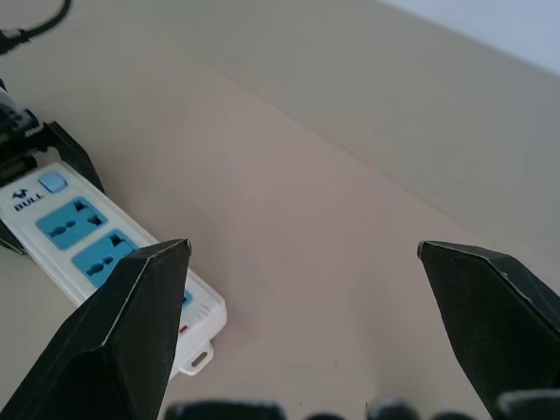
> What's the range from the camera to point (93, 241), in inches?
Estimated at 9.2 in.
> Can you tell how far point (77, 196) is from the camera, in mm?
It's 255 mm away.
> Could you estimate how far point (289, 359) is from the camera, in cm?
It's about 24.0 cm away.
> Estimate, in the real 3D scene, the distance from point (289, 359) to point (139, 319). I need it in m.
Best guess: 0.192 m.
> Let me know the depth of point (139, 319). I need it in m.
Point (139, 319) sits about 0.067 m away.
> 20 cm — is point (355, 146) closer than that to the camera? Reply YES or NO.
NO
